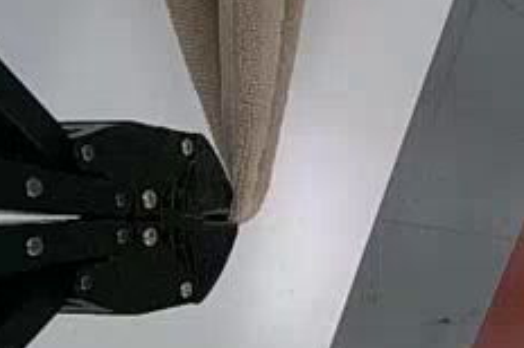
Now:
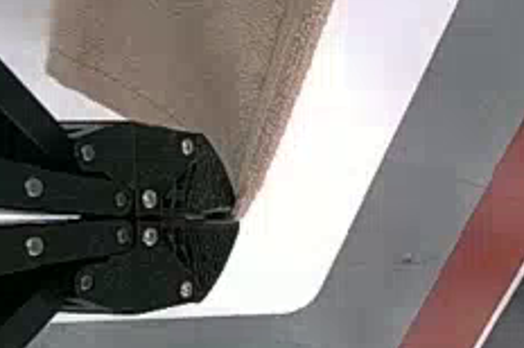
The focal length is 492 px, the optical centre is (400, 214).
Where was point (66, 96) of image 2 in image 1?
hidden
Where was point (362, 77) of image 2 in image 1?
[325, 183]
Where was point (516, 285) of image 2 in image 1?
out of view
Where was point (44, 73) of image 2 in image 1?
out of view
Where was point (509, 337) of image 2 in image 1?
out of view
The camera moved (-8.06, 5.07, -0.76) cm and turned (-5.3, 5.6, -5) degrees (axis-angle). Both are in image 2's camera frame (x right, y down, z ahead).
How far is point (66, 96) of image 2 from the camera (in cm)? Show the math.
Match in image 1: hidden, so can't triangulate
Estimated depth ≈ 33.0 cm
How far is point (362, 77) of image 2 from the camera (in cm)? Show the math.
Match in image 1: (325, 183)
Lens distortion: small
With the camera's turn undone = (325, 183) rotated by (5.3, -5.6, 5) degrees = (279, 127)
Parallax in x = 279 - 362 = -83 px
Pixels from centre = 279 - 400 = -121 px
Depth = (focal length · move right - pixels from centre · move ahead) / parallax = (492 · (-8.06) - (-121) · (-0.76)) / (-83) = (-3965.52 - 91.96) / (-83) = -4057.48 / (-83) = 48.9 cm
